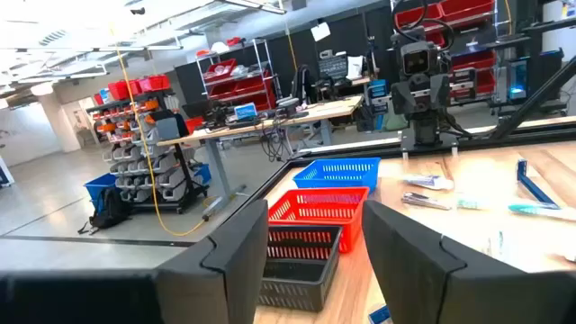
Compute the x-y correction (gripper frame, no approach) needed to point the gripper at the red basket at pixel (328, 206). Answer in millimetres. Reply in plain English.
It's 54 mm right and 181 mm down.

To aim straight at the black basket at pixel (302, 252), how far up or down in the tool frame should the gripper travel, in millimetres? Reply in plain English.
Looks like 199 mm down.

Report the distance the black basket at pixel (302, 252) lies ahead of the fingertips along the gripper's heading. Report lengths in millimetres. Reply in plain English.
245 mm from the fingertips.

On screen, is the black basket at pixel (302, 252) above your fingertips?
No.

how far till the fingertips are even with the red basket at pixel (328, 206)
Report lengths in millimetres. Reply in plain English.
Roughly 347 mm ahead of the tips.

